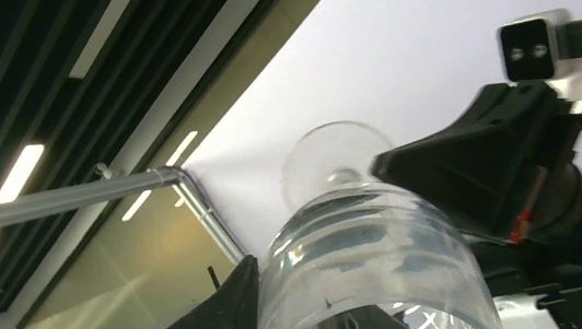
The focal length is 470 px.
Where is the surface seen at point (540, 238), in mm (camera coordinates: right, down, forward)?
(176, 53, 328)

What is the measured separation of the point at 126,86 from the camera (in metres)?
2.66

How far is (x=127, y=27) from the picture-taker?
2.34 meters

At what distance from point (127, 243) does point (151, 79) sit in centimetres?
131.0

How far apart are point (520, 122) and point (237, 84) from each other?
8.656 feet

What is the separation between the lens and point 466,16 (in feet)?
2.51

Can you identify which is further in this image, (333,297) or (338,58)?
(338,58)

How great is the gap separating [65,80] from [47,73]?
9.0 centimetres

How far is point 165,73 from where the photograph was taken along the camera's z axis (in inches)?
112.27

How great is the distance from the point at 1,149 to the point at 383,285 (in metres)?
2.73

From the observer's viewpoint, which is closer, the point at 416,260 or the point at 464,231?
the point at 416,260

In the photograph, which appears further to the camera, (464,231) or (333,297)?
(464,231)

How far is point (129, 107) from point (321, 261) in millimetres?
2933

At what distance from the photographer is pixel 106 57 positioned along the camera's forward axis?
2.41 metres

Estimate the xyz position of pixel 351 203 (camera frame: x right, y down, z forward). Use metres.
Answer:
(0.018, 0.012, 0.138)

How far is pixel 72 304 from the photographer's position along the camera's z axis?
3.78 meters

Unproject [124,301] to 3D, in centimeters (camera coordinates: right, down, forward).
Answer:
(-126.8, 103.8, 350.7)

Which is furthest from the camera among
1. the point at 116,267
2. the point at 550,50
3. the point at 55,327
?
the point at 55,327

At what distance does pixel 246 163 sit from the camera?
3.297ft

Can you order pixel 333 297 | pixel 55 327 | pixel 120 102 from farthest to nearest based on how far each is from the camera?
pixel 55 327
pixel 120 102
pixel 333 297

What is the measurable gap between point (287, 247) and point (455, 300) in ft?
0.15

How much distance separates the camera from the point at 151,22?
2.38 metres

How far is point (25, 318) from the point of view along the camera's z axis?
395.7 cm
